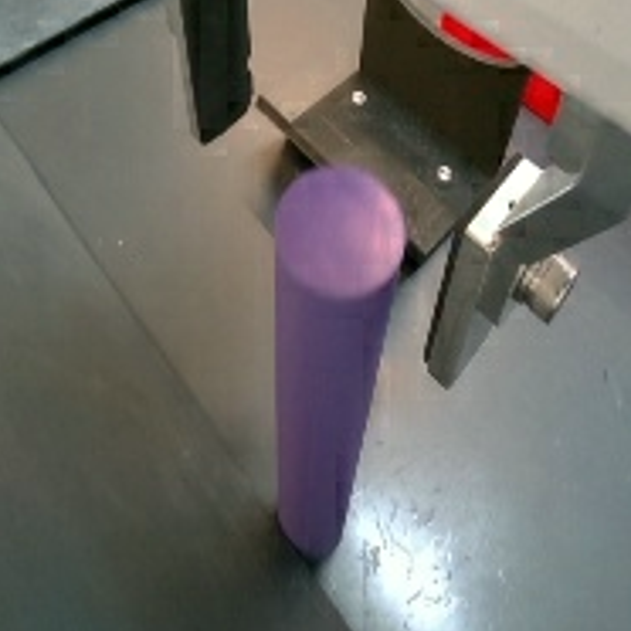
- What distance separates the spot at x=195, y=446 from the camera? Use inches. Round it.
- Approx. 9 inches.
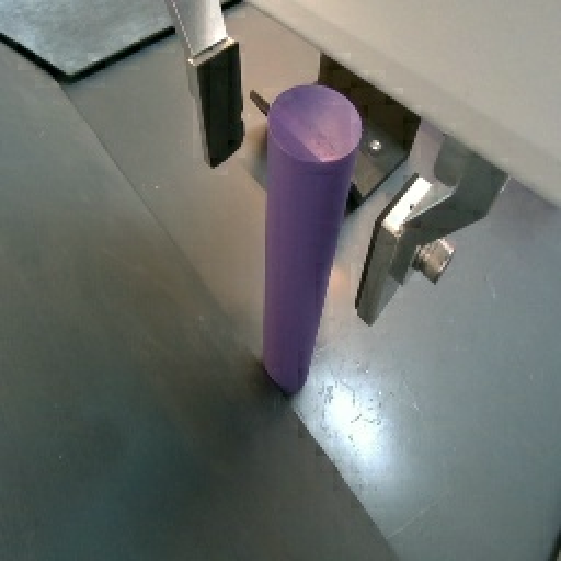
- What distance separates the spot at x=211, y=331 from the camera? Use inches. Round it.
- Approx. 9 inches.
